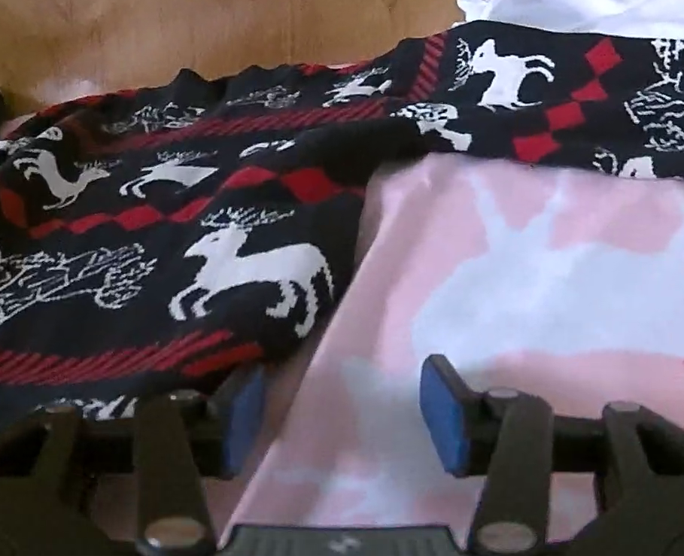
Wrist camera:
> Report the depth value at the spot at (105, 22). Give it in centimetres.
54.2 centimetres
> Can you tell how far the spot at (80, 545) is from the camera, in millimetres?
53 millimetres
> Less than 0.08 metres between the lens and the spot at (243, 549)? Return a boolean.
true
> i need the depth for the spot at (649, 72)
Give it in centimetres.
25.9 centimetres
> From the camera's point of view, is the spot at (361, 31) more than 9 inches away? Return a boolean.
true
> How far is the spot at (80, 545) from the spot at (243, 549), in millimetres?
18 millimetres
